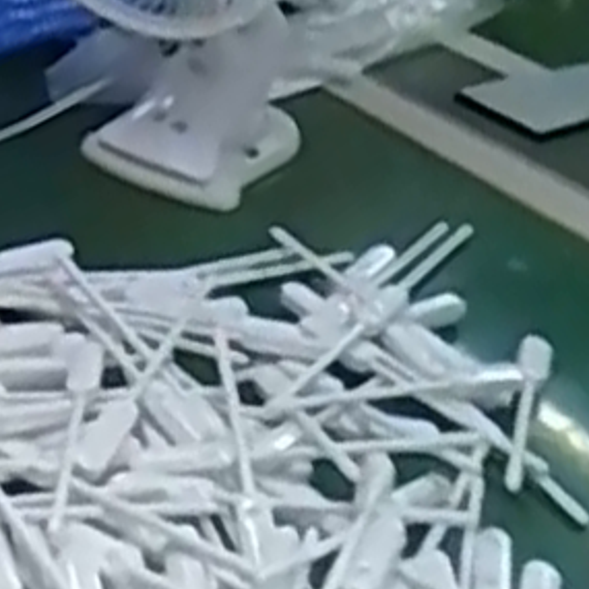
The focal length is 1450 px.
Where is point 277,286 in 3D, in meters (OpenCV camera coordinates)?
(-0.009, -0.005, 0.759)

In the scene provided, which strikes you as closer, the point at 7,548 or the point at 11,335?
the point at 7,548

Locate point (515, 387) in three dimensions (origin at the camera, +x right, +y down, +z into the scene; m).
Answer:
(0.103, 0.043, 0.696)

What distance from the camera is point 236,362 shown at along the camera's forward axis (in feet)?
2.216

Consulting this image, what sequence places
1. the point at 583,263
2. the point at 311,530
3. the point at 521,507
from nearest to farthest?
the point at 311,530 < the point at 521,507 < the point at 583,263

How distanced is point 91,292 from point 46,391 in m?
0.106

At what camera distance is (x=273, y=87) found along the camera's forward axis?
0.990 metres

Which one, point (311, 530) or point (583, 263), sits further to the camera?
point (583, 263)

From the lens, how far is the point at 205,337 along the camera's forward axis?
0.669 meters

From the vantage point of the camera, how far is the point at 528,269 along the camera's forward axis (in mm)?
832

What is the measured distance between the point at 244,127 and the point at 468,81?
0.915ft

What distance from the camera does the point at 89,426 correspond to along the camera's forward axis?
2.003ft

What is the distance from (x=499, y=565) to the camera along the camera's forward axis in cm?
58.3

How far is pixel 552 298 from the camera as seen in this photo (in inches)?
32.44

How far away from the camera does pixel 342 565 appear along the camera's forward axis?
0.541m

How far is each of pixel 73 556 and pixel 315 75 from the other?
0.556 m

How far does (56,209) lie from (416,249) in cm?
22.4

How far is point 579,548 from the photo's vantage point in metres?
0.612

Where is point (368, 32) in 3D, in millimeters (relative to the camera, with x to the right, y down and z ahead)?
(57, -201, 1103)

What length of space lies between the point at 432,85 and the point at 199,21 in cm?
30.9

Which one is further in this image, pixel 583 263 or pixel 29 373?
pixel 583 263

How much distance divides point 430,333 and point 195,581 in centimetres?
23.7

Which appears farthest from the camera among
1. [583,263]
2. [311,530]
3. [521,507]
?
[583,263]
